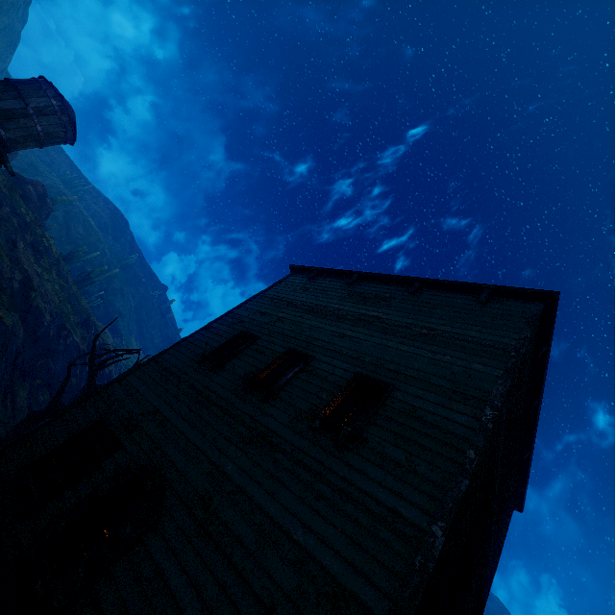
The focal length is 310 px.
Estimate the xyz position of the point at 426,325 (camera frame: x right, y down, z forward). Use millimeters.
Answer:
(2768, 415, 7172)

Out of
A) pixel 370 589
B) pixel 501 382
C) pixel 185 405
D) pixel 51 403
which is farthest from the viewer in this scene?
pixel 51 403

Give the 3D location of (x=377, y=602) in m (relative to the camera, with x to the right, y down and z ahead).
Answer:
(0.72, 3.05, 3.19)

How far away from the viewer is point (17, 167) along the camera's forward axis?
172 feet

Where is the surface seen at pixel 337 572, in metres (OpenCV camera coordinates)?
(0.34, 2.99, 3.48)

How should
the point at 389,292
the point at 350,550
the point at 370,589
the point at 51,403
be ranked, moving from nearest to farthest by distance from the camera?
the point at 370,589
the point at 350,550
the point at 389,292
the point at 51,403

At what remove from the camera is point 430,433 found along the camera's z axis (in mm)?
4715

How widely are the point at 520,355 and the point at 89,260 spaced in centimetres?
6445

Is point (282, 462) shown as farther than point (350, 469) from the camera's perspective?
Yes

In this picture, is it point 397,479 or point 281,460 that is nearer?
point 397,479

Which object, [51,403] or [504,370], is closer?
[504,370]

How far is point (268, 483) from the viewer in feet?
15.1

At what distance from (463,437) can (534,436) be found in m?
6.23

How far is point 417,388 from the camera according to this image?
18.3 feet

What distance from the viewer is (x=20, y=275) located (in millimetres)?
21219

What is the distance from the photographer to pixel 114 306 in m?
56.1

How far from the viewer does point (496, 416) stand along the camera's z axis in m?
4.72

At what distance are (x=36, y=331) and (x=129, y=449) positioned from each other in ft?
71.3

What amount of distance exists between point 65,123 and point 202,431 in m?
15.4

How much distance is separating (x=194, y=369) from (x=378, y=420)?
4820 mm

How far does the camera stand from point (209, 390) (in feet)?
22.6

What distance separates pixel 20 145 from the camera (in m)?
12.9

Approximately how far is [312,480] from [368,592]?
4.71 ft
